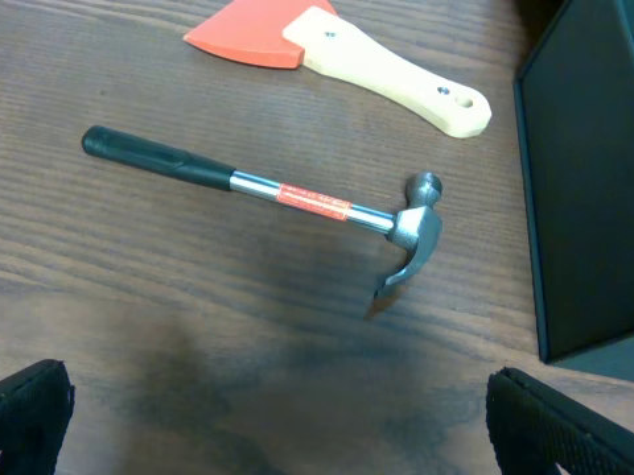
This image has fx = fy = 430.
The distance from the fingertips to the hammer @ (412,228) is 0.123 m.
